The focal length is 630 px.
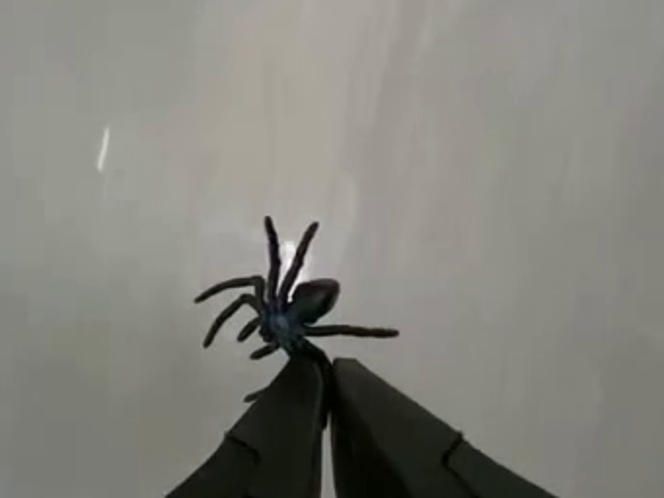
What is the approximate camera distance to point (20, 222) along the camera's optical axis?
17.5 cm

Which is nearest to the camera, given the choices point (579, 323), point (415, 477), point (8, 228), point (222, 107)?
point (415, 477)

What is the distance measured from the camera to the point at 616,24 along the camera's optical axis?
0.236 m

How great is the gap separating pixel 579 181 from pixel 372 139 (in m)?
0.074

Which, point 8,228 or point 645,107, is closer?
point 8,228

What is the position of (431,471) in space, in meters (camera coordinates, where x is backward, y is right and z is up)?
(-0.067, 0.010, -0.024)

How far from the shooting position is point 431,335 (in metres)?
0.203

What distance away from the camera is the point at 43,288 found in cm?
17.4

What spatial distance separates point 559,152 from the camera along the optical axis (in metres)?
0.223

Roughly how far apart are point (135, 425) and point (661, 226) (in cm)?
18.8

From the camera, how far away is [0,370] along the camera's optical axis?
6.62 inches

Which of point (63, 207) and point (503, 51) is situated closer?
point (63, 207)

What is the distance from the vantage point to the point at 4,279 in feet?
0.563

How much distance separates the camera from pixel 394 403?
86mm

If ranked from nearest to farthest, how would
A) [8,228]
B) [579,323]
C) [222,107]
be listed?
1. [8,228]
2. [222,107]
3. [579,323]

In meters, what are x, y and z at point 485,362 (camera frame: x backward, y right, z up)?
(-0.207, 0.049, -0.037)

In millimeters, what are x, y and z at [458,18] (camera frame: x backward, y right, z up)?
(-220, 42, 77)

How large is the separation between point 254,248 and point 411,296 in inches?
2.07

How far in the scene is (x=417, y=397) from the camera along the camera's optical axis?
199 mm

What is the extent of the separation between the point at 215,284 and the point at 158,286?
0.055ft

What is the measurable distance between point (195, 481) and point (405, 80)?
6.78 inches

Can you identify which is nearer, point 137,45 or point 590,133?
point 137,45

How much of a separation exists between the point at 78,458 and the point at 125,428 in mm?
15
